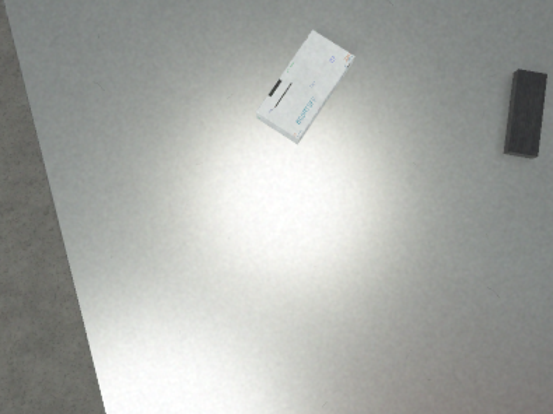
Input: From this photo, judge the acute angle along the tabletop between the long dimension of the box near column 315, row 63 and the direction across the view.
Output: 56 degrees
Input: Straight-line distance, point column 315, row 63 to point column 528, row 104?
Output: 20cm
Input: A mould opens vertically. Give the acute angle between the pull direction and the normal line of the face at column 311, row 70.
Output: 0 degrees
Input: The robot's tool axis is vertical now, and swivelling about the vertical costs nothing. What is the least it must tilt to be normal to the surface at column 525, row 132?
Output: 0 degrees
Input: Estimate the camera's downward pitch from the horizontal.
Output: 84 degrees
